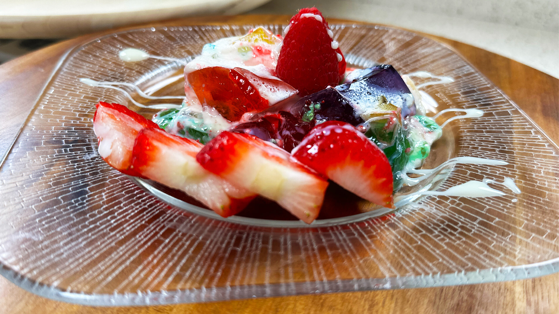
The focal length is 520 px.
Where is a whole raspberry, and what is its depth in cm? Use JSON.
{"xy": [309, 54], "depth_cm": 16.9}
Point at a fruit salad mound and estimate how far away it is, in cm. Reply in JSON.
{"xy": [275, 125], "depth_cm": 16.2}
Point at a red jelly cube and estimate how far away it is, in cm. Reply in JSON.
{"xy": [226, 91], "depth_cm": 17.3}
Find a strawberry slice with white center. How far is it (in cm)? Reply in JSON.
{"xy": [265, 173], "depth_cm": 13.7}
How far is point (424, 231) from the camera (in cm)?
13.7
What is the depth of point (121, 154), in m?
0.155
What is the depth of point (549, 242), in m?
0.132
